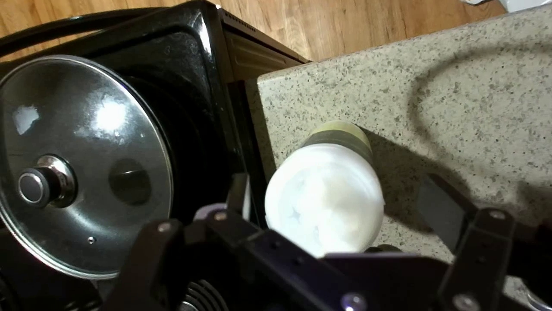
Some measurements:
Q1. Check whether the distance from the camera to the spot at (42, 158) is below 20 centimetres. Reply YES or NO.
A1. NO.

Q2. How far is the spot at (523, 80) from where the picture was taken? (in centimetres) Just the number.
A2. 35.7

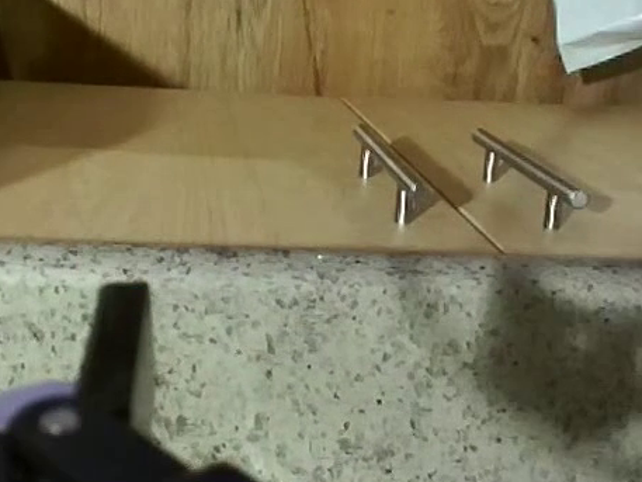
Q3. Check whether the distance from the camera to the spot at (374, 437) is below 90 centimetres. Reply YES or NO.
A3. YES.

Q4. How far is the spot at (302, 45) from where the picture was taken? (in centimetres) Just the number.
A4. 122.3

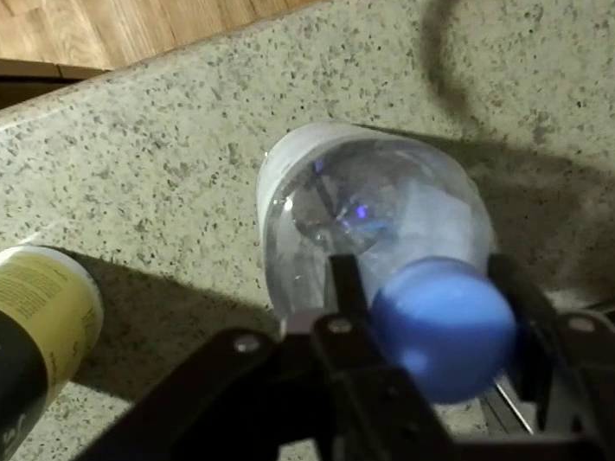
Q5. Check whether the distance from the camera to the spot at (195, 131) is below 30 centimetres. Reply YES or NO.
A5. NO.

Q6. How far is the spot at (22, 143) from where the picture was taken? (in centimetres) Just the number.
A6. 38.3

